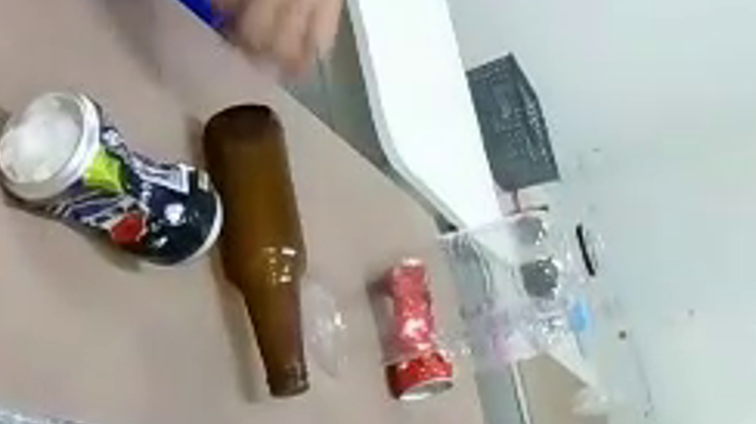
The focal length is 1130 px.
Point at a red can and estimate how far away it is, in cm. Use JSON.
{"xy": [419, 369], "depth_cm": 100.2}
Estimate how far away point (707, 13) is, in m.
3.101
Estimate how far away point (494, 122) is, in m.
2.275
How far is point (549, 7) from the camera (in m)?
3.073
